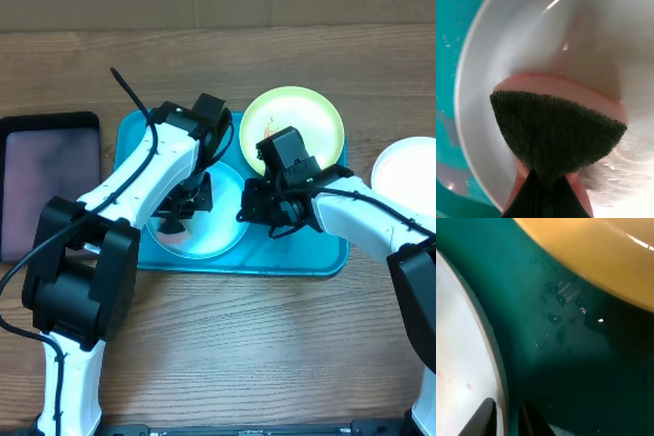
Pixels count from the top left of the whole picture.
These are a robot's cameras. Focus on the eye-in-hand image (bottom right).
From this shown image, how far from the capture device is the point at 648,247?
0.259 feet

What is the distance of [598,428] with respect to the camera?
9.4 cm

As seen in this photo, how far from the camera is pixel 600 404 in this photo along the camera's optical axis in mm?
93

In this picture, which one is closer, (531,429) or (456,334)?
(531,429)

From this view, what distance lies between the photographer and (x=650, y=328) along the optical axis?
84 millimetres

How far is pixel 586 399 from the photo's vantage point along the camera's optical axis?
3.69 inches

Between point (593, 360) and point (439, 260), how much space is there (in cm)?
8.0

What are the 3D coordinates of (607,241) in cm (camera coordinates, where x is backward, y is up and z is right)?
(-8.0, 2.9, 2.0)

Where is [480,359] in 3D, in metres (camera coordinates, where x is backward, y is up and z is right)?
(-0.101, -0.015, -0.030)

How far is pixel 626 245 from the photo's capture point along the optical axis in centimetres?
8.0

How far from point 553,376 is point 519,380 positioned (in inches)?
0.60

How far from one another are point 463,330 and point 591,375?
0.06 meters

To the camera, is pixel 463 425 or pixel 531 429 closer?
pixel 531 429

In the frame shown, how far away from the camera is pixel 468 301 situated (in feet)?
0.32

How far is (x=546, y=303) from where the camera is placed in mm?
92
